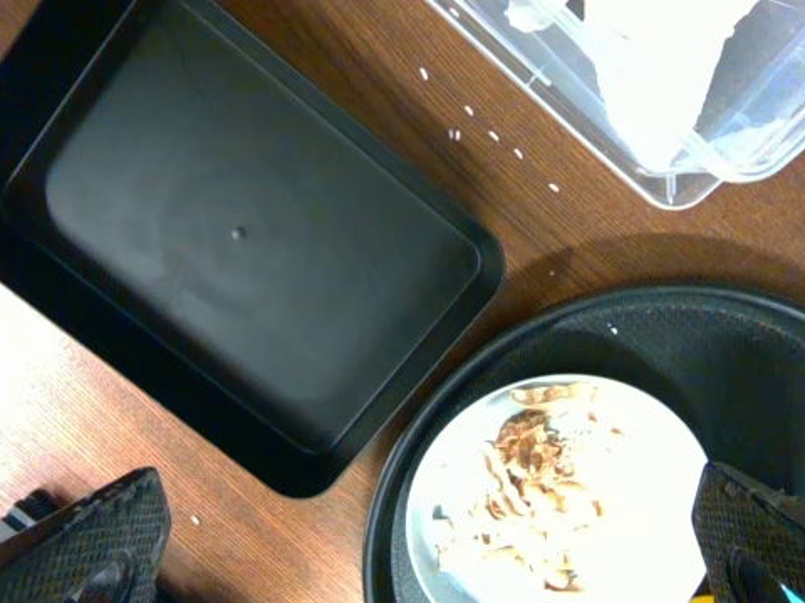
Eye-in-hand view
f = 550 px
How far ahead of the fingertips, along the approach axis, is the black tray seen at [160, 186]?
0.249 meters more.
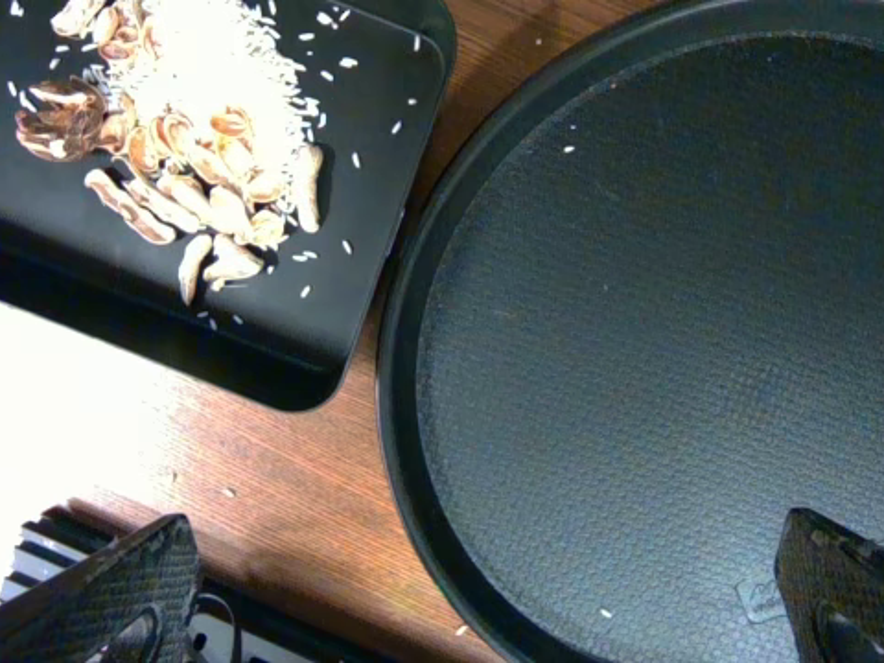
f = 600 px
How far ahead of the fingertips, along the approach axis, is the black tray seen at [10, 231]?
0.221 meters more.
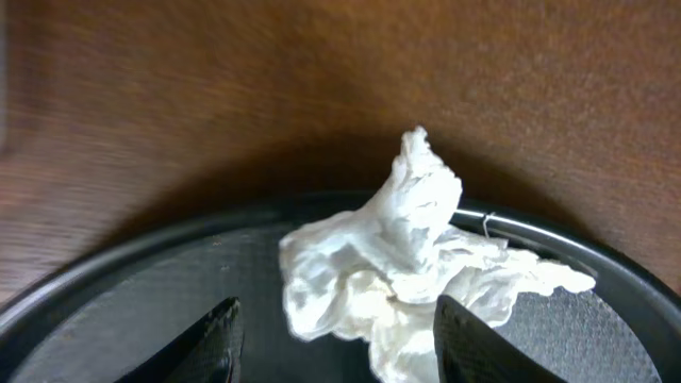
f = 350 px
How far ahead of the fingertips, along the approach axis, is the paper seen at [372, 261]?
0.014 meters more.
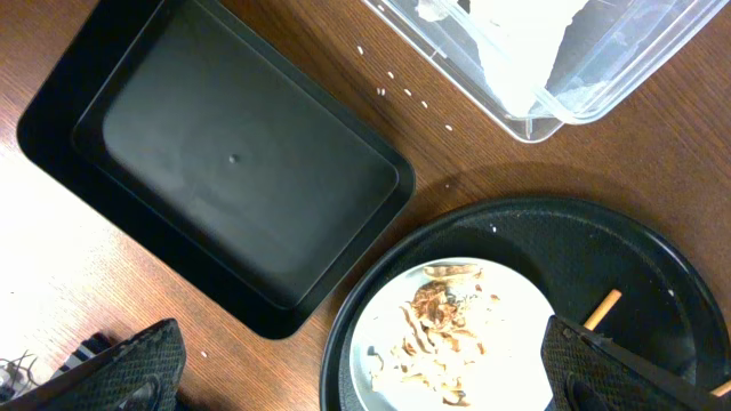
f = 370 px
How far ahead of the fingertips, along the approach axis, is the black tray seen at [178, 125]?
0.249 meters more.
